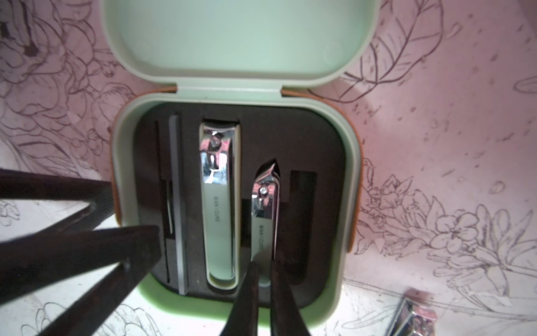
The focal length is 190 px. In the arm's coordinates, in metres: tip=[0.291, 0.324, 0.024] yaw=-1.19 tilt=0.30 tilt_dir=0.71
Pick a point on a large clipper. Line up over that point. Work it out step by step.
Large clipper: pixel (221, 209)
Spot straight below the gripper: (265, 270)
Offset right in the picture: about -0.021 m
Offset up in the picture: about 0.031 m
Picture right, in the arm's axes = (cos(yaw), sin(yaw)) = (cos(-1.19), sin(-1.19)) = (0.372, -0.928)
Picture up, in the arm's axes = (-sin(yaw), cos(yaw)) = (0.928, 0.372)
Move = offset right * picture right + offset up * picture up = -0.021 * (0.372, -0.928) + 0.031 * (0.928, 0.372) = (0.021, 0.031) m
Target = tip + move = (0.291, 0.324) + (0.021, 0.031) = (0.312, 0.355) m
Length of the move = sqrt(0.021^2 + 0.031^2) = 0.037 m
Lined up before moving (within 0.02 m)? 0.037 >= 0.02, so no
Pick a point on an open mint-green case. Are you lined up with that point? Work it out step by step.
Open mint-green case: pixel (351, 174)
Spot straight below the gripper: (265, 270)
Offset right in the picture: about 0.035 m
Offset up in the picture: about 0.050 m
Picture right, in the arm's axes = (cos(yaw), sin(yaw)) = (cos(-1.19), sin(-1.19)) = (0.372, -0.928)
Picture up, in the arm's axes = (-sin(yaw), cos(yaw)) = (0.928, 0.372)
Move = offset right * picture right + offset up * picture up = 0.035 * (0.372, -0.928) + 0.050 * (0.928, 0.372) = (0.059, -0.014) m
Target = tip + move = (0.291, 0.324) + (0.059, -0.014) = (0.350, 0.310) m
Length of the move = sqrt(0.059^2 + (-0.014)^2) = 0.061 m
Lined up (within 0.02 m)? 0.061 >= 0.02, so no
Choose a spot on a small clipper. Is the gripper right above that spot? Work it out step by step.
Small clipper: pixel (266, 209)
Spot straight below the gripper: (265, 270)
Offset right in the picture: about 0.000 m
Offset up in the picture: about 0.031 m
Picture right, in the arm's axes = (cos(yaw), sin(yaw)) = (cos(-1.19), sin(-1.19)) = (0.372, -0.928)
Picture up, in the arm's axes = (-sin(yaw), cos(yaw)) = (0.928, 0.372)
Move = offset right * picture right + offset up * picture up = 0.000 * (0.372, -0.928) + 0.031 * (0.928, 0.372) = (0.029, 0.012) m
Target = tip + move = (0.291, 0.324) + (0.029, 0.012) = (0.320, 0.336) m
Length of the move = sqrt(0.029^2 + 0.012^2) = 0.031 m
Lined up (within 0.02 m)? 0.031 >= 0.02, so no
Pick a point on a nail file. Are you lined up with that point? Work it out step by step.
Nail file: pixel (177, 203)
Spot straight below the gripper: (265, 270)
Offset right in the picture: about -0.044 m
Offset up in the picture: about 0.033 m
Picture right, in the arm's axes = (cos(yaw), sin(yaw)) = (cos(-1.19), sin(-1.19)) = (0.372, -0.928)
Picture up, in the arm's axes = (-sin(yaw), cos(yaw)) = (0.928, 0.372)
Move = offset right * picture right + offset up * picture up = -0.044 * (0.372, -0.928) + 0.033 * (0.928, 0.372) = (0.014, 0.053) m
Target = tip + move = (0.291, 0.324) + (0.014, 0.053) = (0.305, 0.377) m
Length of the move = sqrt(0.014^2 + 0.053^2) = 0.055 m
Lined up (within 0.02 m)? 0.055 >= 0.02, so no
